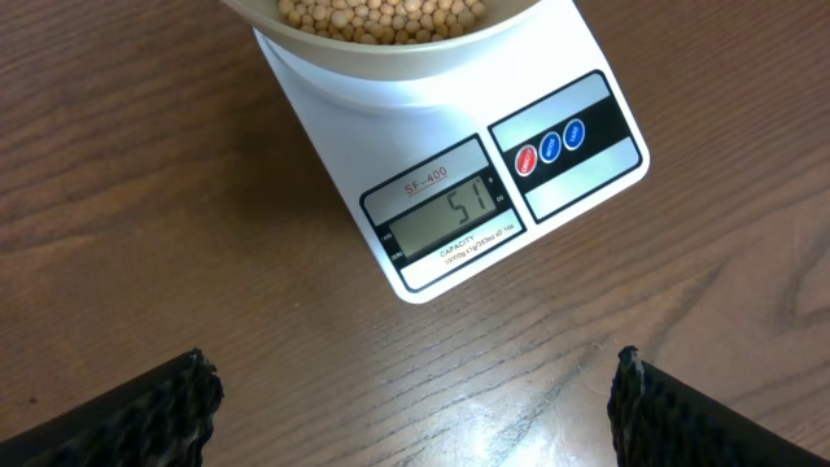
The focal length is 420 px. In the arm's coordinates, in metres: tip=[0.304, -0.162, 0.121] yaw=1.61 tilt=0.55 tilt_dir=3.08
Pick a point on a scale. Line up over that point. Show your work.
Scale: pixel (474, 153)
Going straight down, the gripper lands at: (401, 322)
Error right in the image ~ 0.035 m
Error up in the image ~ 0.086 m
Image right, in the arm's axes = (cos(yaw), sin(yaw)) = (cos(1.61), sin(1.61)) = (-0.039, 0.999)
Image up, in the arm's axes = (-sin(yaw), cos(yaw)) = (-0.999, -0.039)
Move = error right * image right + error up * image up = 0.035 * (-0.039, 0.999) + 0.086 * (-0.999, -0.039) = (-0.087, 0.032) m
New position = tip + move = (0.304, -0.162) + (-0.087, 0.032) = (0.217, -0.130) m
Distance to move = sqrt((-0.087)**2 + 0.032**2) = 0.093 m
Lined up before moving (within 0.02 m)? 0.093 >= 0.02, so no
